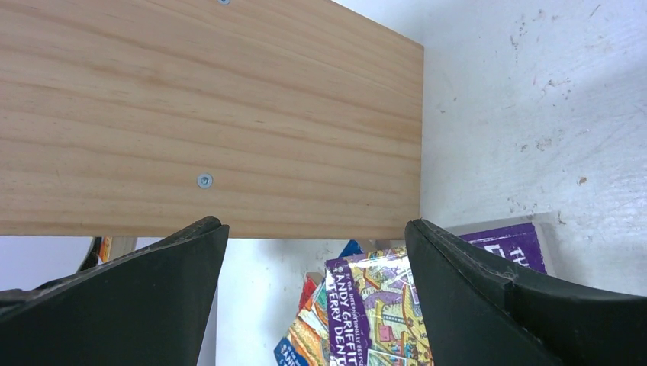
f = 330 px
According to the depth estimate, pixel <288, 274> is 53.5 cm from the camera.
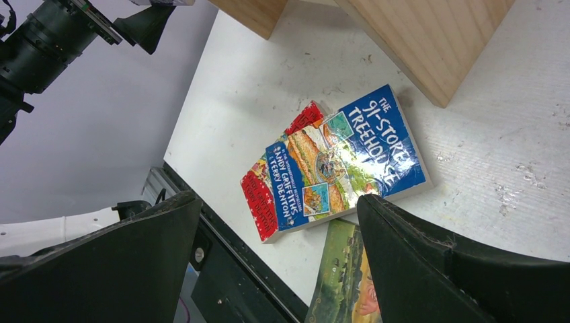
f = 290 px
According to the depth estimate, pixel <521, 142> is 27.8 cm from the camera.
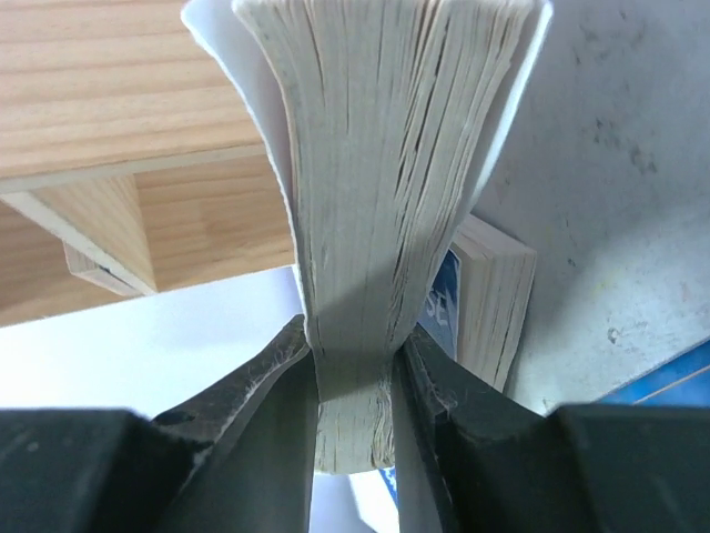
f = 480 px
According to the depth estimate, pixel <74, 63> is 21.3 cm from the camera.
